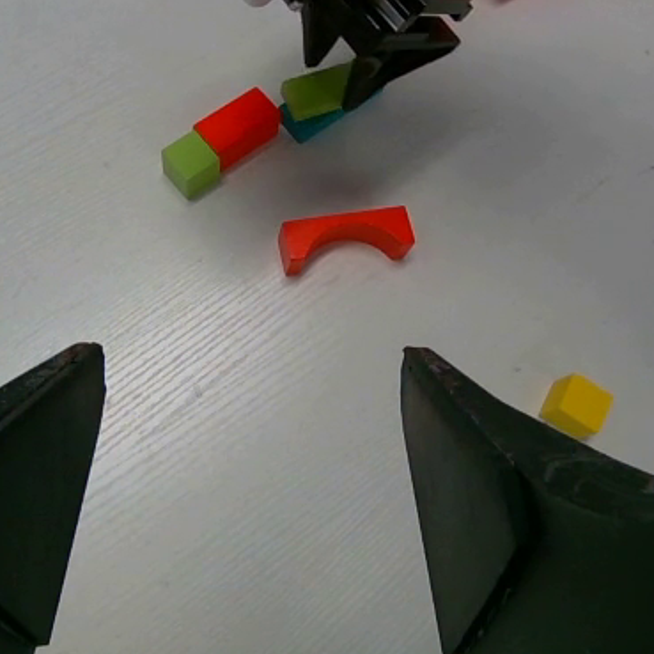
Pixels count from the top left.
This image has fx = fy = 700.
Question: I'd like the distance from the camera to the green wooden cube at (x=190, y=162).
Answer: Depth: 16.0 inches.

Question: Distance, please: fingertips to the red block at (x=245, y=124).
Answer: 11.5 inches.

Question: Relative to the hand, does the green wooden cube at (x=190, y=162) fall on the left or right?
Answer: It's left for the green wooden cube at (x=190, y=162).

